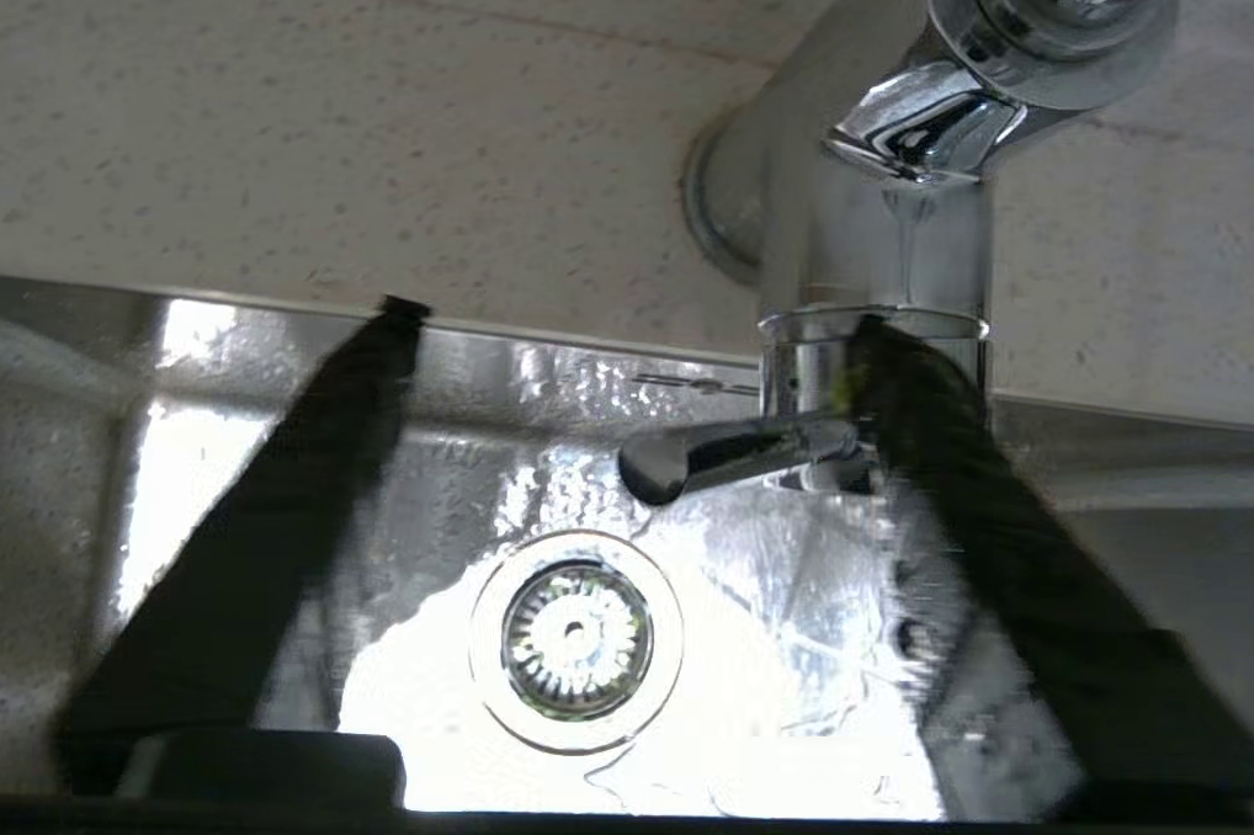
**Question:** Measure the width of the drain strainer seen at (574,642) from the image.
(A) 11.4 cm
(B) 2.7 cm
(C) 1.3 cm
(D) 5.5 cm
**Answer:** A

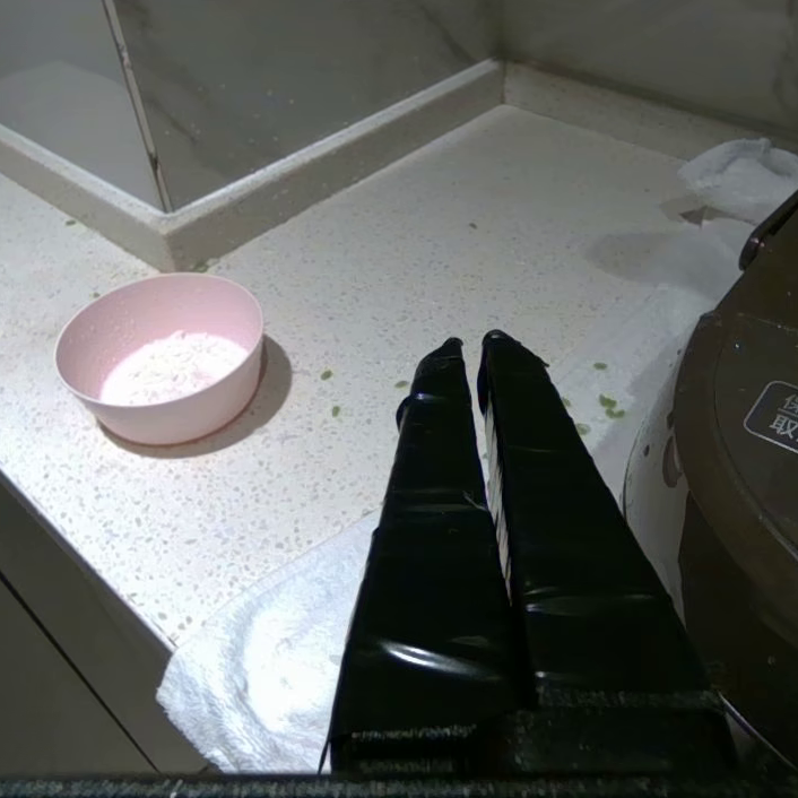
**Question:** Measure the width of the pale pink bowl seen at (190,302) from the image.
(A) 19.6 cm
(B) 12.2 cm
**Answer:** B

